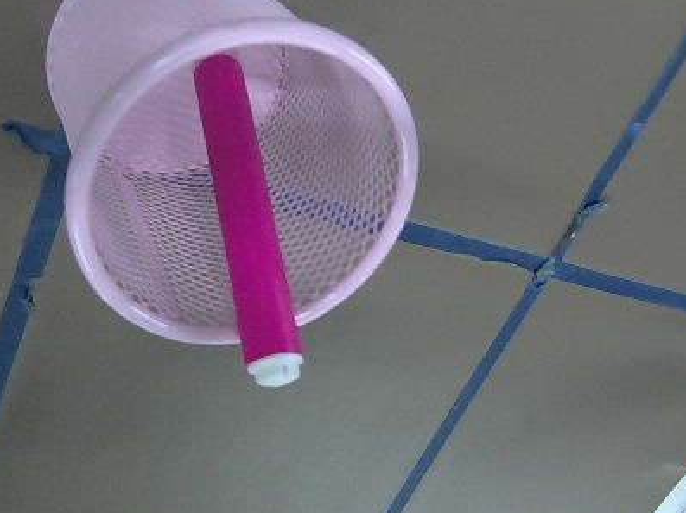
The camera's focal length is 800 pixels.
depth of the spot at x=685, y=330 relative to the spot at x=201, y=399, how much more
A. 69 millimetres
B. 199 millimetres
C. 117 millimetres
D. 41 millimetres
C. 117 millimetres
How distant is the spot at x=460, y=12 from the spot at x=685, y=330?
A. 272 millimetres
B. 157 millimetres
A. 272 millimetres
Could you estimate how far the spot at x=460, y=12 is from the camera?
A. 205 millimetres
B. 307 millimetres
B. 307 millimetres
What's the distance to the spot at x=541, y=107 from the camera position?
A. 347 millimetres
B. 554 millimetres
A. 347 millimetres
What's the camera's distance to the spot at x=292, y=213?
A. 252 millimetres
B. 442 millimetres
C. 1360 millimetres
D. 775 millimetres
A. 252 millimetres
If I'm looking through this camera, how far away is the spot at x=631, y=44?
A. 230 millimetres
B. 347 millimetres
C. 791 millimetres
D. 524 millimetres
B. 347 millimetres
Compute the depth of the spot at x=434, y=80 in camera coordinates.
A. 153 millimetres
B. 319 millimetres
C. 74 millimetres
B. 319 millimetres
